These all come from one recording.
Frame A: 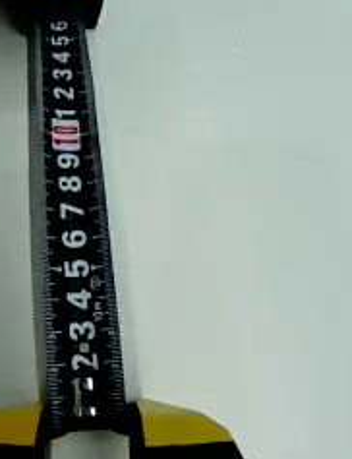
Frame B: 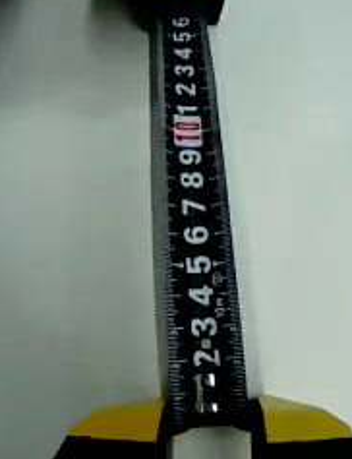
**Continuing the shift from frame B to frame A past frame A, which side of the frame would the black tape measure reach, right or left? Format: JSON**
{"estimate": "left"}

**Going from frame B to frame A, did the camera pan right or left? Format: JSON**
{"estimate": "right"}

